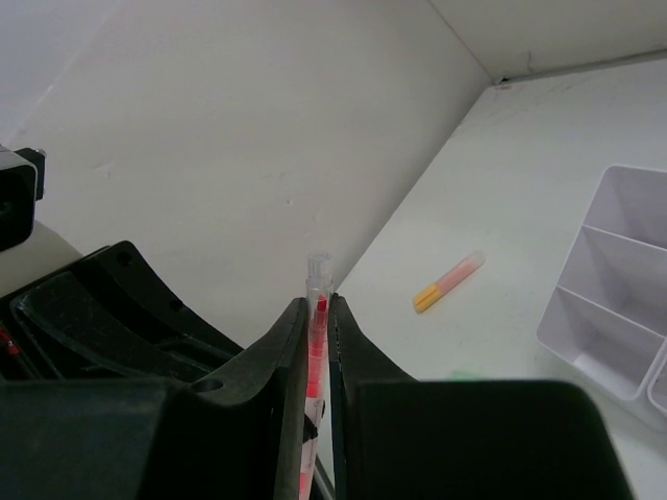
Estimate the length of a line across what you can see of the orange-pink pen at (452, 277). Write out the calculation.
Actual size ≈ 11.7 cm
Edge pixels: (415, 306), (483, 254)
Size in the image = √((483 − 415)² + (306 − 254)²) = 86 px
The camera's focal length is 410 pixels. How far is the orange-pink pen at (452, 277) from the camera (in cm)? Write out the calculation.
Depth = focal length × actual size / size in the image = 410 × 11.7 / 86 = 55.8 cm
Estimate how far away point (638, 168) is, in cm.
30.3
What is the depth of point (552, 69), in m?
0.700
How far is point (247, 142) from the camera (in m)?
0.692
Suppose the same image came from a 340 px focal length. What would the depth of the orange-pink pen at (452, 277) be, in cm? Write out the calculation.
Depth = focal length × actual size / size in the image = 340 × 11.7 / 86 = 46.3 cm
